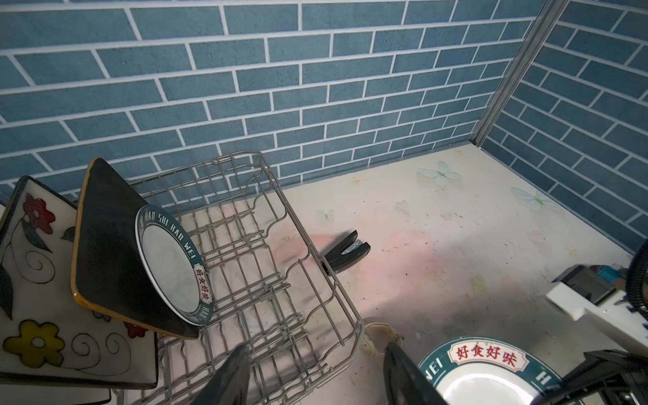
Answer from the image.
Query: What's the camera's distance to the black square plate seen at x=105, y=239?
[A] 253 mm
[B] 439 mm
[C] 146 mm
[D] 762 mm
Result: [A] 253 mm
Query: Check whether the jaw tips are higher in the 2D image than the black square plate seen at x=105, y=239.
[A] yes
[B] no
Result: [B] no
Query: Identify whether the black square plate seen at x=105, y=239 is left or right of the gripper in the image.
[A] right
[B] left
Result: [B] left
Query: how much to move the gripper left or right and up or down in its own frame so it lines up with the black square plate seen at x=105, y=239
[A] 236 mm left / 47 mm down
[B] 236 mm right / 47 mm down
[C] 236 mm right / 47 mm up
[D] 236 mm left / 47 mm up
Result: [A] 236 mm left / 47 mm down
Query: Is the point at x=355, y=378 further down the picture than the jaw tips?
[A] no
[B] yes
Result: [B] yes
